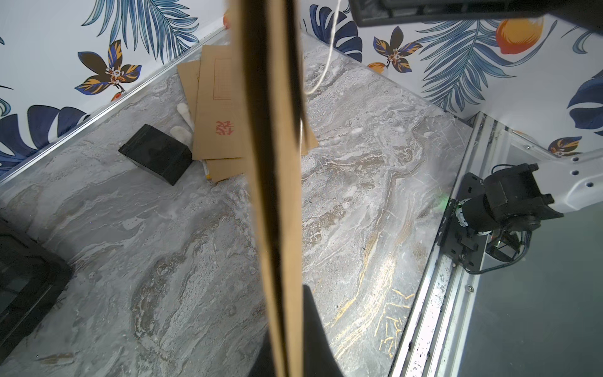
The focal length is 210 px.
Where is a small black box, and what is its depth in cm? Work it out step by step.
Position in the image: (151, 148)
Edge pixels: (146, 170), (167, 135)
Apparent size = √((167 - 146)² + (170 - 135)²) = 41 px
Real size ≈ 7.1 cm
Depth = focal length × real size / apparent size = 210 × 7.1 / 41 = 36.4 cm
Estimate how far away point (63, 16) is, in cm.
35.0
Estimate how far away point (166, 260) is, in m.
0.357
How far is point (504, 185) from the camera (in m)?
0.341
